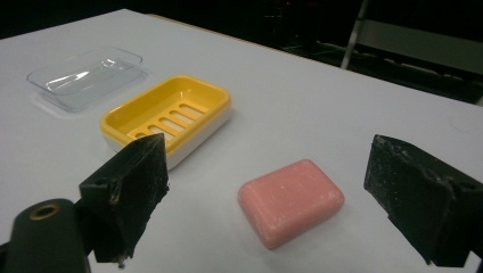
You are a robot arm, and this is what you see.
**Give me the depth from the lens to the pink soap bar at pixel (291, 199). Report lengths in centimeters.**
19.6 centimeters.

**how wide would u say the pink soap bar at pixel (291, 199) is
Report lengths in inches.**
2.1 inches.

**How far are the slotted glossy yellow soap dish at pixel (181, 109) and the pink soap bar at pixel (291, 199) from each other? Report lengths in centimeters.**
18.1 centimeters.

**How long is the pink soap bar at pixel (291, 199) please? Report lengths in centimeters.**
7.7 centimeters.

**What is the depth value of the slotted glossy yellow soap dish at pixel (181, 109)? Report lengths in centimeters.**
31.0 centimeters.

